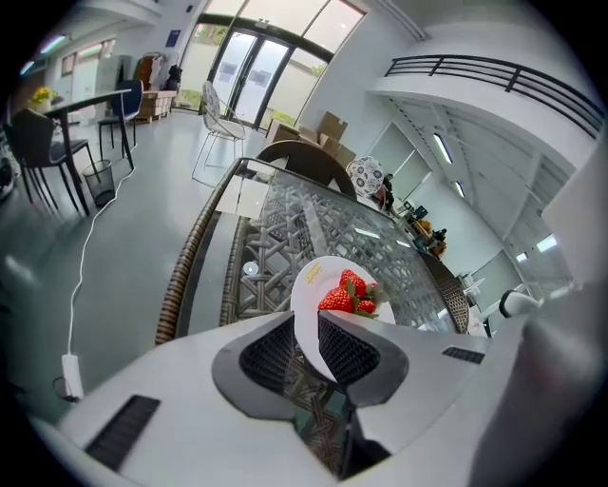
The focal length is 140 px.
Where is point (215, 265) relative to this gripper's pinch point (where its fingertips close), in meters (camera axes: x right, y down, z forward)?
(-0.095, -0.030, 0.015)

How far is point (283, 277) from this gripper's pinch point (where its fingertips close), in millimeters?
58

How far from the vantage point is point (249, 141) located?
6.868ft

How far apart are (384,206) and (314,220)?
4.512 metres

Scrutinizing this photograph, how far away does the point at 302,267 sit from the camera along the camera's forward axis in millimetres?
176

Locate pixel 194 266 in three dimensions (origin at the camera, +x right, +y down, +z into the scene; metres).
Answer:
(-0.102, 0.023, 0.112)

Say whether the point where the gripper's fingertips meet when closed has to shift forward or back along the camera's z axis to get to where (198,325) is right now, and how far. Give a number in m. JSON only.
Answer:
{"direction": "back", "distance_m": 0.024}

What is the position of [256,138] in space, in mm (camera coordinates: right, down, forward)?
(-928, -1997, 2353)

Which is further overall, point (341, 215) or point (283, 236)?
point (341, 215)

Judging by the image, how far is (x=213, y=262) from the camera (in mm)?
126

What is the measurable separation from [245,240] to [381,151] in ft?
14.994

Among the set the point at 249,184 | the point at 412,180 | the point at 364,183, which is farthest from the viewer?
the point at 412,180

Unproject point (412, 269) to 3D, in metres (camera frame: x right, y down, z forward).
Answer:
(0.284, 0.074, 0.323)

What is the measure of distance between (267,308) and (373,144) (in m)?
4.416

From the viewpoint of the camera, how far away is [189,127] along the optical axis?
1590 millimetres

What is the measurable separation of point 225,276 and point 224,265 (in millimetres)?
11

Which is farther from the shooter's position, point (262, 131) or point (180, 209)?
point (262, 131)

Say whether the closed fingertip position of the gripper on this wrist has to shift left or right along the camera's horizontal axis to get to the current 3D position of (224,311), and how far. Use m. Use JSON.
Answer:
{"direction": "left", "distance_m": 0.076}

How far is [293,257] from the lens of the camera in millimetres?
181

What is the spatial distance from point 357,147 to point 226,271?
4165mm

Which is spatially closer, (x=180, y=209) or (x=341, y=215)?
(x=341, y=215)

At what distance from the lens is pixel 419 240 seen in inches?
139.42

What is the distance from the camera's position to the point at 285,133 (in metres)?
2.118

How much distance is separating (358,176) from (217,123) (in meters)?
1.198

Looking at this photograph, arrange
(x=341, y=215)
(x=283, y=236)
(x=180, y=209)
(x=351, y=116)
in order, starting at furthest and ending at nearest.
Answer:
1. (x=351, y=116)
2. (x=180, y=209)
3. (x=341, y=215)
4. (x=283, y=236)

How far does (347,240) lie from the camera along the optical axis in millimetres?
268

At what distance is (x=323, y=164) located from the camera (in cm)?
70.3
